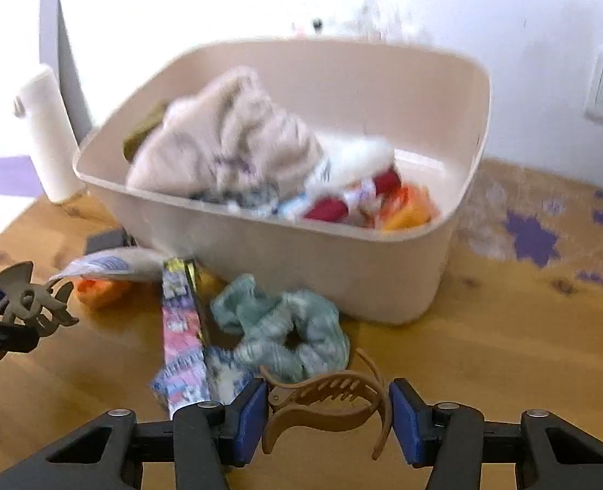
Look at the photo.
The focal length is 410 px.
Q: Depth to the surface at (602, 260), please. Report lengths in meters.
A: 0.310 m
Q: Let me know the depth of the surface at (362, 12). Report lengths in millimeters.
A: 341 mm
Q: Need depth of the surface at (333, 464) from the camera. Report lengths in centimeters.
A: 20.4 cm
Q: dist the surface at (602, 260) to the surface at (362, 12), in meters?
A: 0.326 m
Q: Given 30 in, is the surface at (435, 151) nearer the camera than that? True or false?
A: true
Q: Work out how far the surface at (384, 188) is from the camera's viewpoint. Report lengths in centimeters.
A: 28.3 cm
